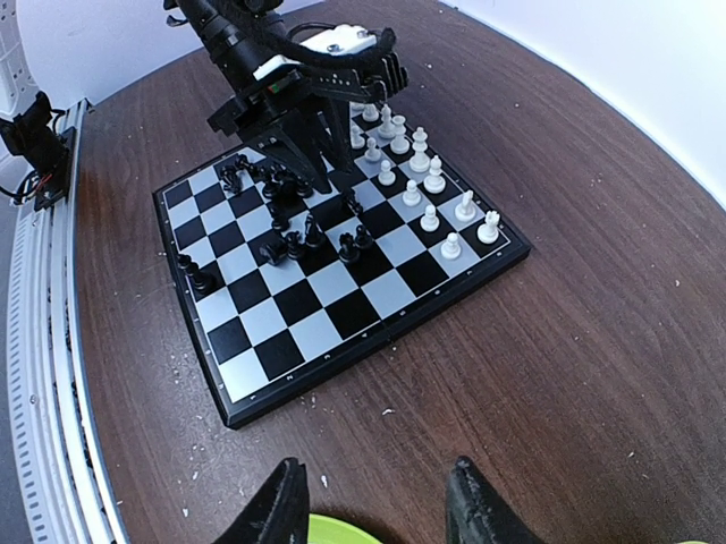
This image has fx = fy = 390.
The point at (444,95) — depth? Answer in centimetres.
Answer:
Approximately 44.2 cm.
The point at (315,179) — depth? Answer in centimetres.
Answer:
Approximately 28.3 cm.
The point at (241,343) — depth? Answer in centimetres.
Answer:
Approximately 28.5 cm.
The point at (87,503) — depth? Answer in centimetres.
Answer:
Approximately 23.3 cm.
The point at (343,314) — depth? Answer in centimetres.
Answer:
Approximately 29.1 cm.
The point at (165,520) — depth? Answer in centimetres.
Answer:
Approximately 23.0 cm.
